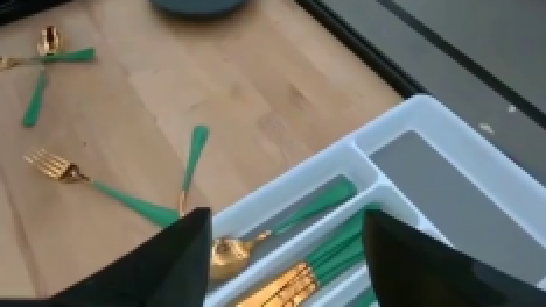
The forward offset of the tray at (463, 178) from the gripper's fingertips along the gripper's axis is 12.3 inches.
